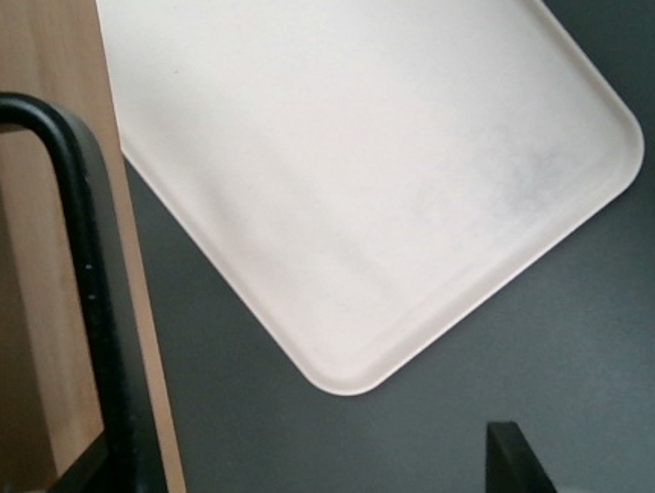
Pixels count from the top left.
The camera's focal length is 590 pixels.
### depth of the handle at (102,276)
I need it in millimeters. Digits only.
125

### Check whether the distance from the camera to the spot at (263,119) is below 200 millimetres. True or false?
false

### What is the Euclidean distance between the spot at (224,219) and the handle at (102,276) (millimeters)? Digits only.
270

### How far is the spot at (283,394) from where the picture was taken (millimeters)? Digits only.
402

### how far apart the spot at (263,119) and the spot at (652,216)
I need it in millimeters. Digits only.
261

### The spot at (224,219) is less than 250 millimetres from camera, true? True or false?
false

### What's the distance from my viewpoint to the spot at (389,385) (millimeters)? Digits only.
396

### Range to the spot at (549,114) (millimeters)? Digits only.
370

